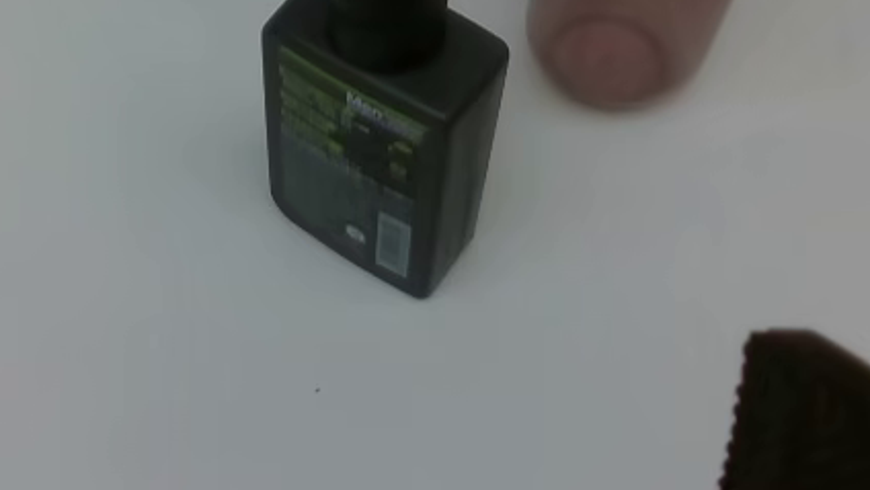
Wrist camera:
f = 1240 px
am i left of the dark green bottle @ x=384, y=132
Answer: yes
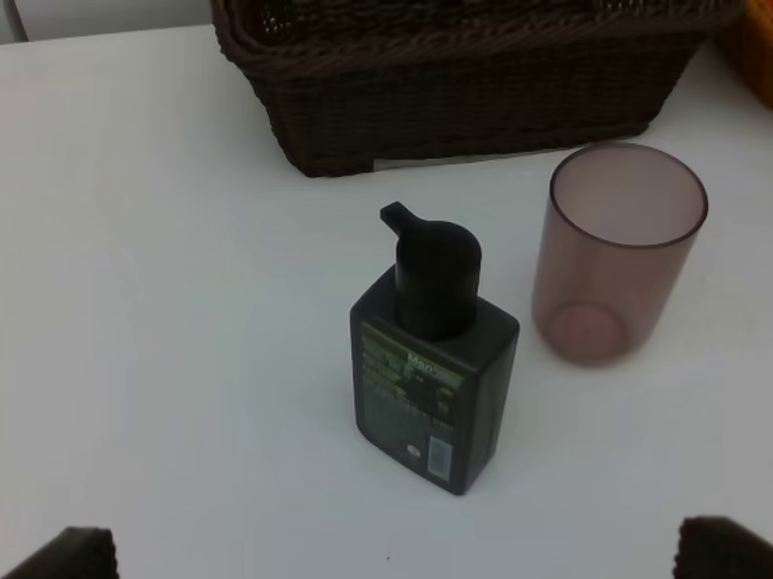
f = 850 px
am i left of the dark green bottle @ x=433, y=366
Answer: yes
